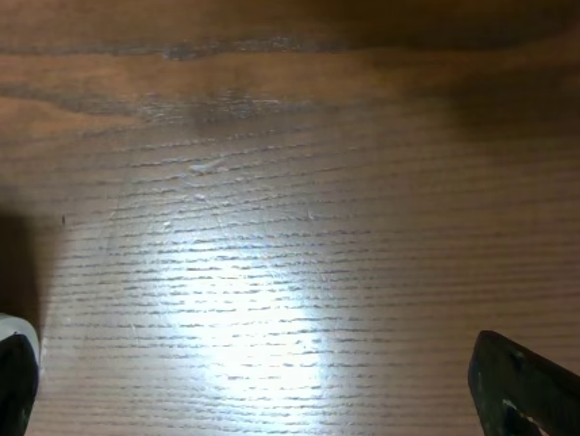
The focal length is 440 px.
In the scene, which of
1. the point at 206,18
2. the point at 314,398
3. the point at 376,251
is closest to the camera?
the point at 206,18

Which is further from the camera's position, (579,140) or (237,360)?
(237,360)

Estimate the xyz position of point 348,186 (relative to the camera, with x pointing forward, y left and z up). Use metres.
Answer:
(0.157, -0.020, 0.011)

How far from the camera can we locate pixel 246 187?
0.515 feet

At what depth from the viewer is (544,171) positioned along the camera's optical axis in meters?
0.15

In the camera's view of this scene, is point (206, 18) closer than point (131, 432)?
Yes

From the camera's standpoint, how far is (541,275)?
166mm

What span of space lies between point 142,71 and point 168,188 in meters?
0.04

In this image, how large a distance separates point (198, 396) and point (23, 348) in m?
0.11

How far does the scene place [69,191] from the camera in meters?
0.16

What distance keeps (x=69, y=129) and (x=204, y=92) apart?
0.05 m

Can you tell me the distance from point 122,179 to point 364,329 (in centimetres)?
10.9

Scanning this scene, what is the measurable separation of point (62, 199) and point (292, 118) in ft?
0.30

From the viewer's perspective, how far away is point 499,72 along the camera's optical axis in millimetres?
144

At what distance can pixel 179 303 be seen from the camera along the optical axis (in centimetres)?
17.3

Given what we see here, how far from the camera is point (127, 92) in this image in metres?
0.15

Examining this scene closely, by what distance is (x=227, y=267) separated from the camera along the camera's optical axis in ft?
0.55

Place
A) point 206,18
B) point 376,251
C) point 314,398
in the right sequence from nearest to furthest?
point 206,18
point 376,251
point 314,398

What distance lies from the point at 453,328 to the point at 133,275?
126mm

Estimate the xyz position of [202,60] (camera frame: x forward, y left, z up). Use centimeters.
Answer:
(14.3, 2.9, 5.2)

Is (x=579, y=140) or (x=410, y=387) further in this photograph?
(x=410, y=387)

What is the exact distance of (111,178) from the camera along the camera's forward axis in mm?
157

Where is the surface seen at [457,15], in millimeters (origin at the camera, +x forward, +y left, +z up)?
(139, -51, 62)
